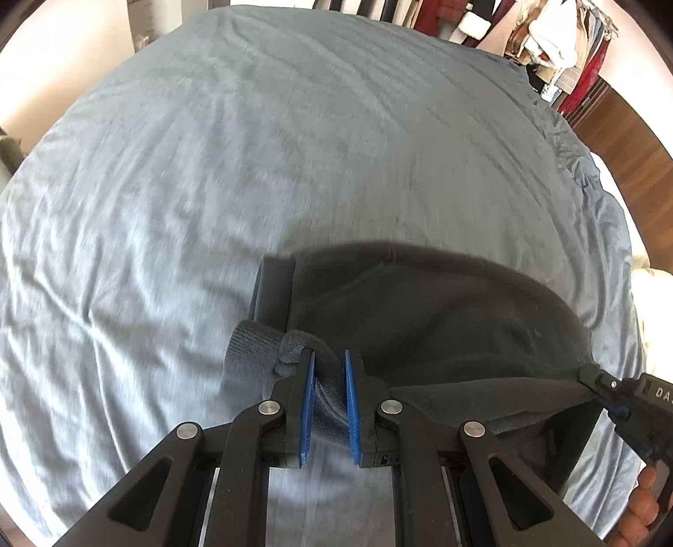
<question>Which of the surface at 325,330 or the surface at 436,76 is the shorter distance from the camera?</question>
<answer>The surface at 325,330.</answer>
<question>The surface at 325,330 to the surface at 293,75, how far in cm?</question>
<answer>I'd say 46.5 centimeters.</answer>
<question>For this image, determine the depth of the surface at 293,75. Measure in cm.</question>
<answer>Around 40.5 centimeters.</answer>
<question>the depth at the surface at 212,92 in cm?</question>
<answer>It's roughly 35.2 centimeters from the lens.</answer>
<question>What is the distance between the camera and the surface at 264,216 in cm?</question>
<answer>It's 27.2 centimeters away.</answer>
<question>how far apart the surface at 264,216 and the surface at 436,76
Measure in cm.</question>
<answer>The distance is about 62.1 centimeters.</answer>
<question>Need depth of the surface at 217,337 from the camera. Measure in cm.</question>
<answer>Roughly 21.5 centimeters.</answer>
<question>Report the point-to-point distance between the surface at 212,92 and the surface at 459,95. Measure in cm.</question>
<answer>I'd say 55.5 centimeters.</answer>
